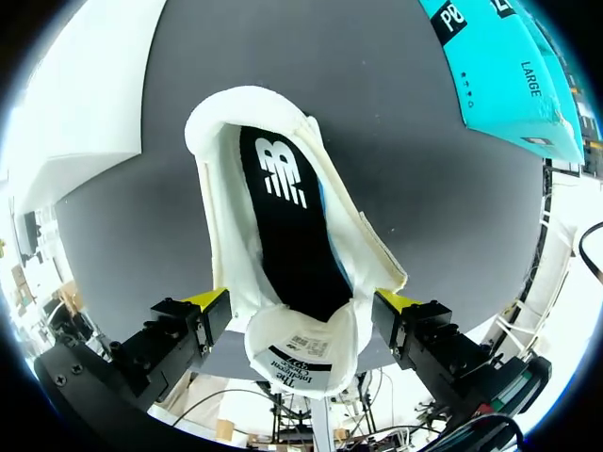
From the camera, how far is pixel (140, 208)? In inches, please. 7 in
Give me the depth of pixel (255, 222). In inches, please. 6 in
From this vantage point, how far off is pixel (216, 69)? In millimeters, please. 155 mm
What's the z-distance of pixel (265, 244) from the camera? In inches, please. 7 in
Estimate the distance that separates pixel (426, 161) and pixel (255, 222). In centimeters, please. 19 cm
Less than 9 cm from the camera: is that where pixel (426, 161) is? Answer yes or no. no
